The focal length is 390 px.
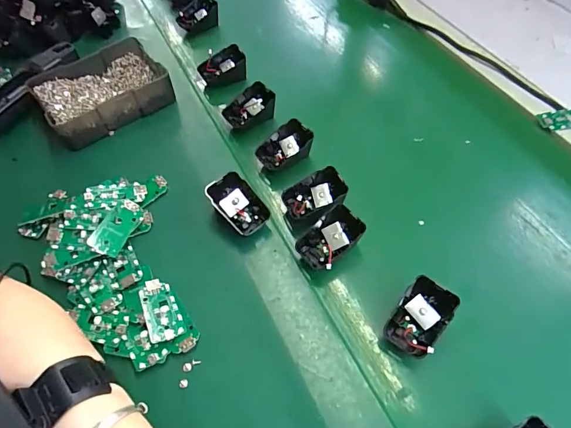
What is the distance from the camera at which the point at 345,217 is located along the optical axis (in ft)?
1.37

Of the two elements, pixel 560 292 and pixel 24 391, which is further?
pixel 560 292

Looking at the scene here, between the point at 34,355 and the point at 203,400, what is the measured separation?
0.14m

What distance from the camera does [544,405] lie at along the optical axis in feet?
1.11

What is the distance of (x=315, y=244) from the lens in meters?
0.42

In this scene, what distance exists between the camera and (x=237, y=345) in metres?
0.37

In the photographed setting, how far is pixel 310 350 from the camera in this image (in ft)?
1.19

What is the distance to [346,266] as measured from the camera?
441 millimetres

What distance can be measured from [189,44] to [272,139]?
27.6 cm

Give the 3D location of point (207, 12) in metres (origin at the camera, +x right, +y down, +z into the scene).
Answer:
(-0.129, -0.331, 0.645)

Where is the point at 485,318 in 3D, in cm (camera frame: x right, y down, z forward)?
(19.9, 10.4, 39.2)

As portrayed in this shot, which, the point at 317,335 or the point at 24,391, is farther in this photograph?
the point at 317,335

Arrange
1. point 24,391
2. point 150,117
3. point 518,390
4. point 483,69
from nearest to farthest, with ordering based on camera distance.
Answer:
point 24,391, point 518,390, point 150,117, point 483,69

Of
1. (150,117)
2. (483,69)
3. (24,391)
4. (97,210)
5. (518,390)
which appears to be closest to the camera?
(24,391)

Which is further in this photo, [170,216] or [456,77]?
[456,77]

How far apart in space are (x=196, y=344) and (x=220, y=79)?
38.2cm

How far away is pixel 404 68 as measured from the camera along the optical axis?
0.68 metres

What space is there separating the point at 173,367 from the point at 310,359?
12.4 centimetres

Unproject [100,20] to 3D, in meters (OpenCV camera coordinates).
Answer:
(-0.302, -0.314, 0.640)

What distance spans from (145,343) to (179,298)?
5.1 centimetres

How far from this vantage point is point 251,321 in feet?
1.25

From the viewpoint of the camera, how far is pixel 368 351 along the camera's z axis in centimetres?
37.6
